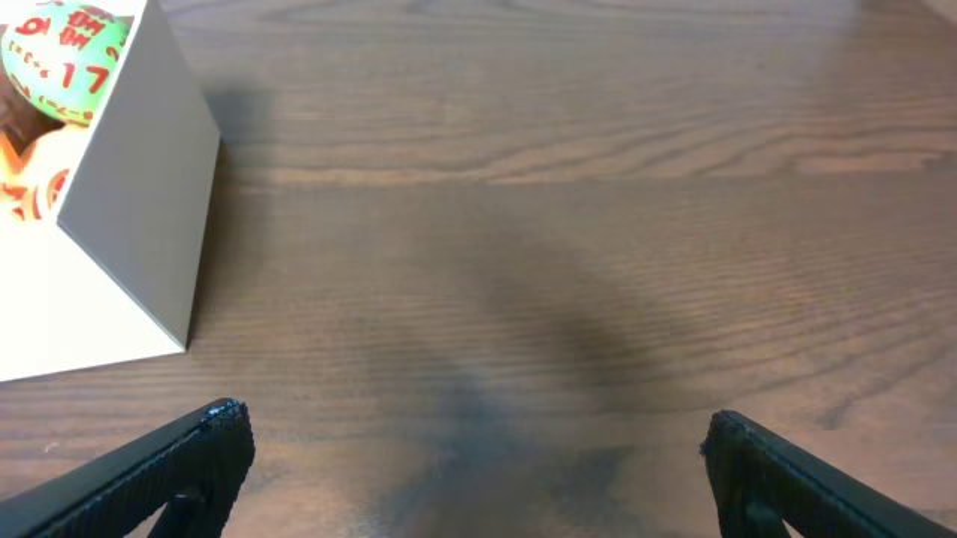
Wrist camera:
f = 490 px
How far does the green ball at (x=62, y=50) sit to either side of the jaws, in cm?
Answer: Roughly 20.9 centimeters to the left for the green ball at (x=62, y=50).
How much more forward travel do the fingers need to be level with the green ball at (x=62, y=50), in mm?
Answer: 192 millimeters along the approach axis.
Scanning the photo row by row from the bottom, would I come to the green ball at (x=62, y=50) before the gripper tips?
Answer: No.
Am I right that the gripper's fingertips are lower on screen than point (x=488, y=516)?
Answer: No.
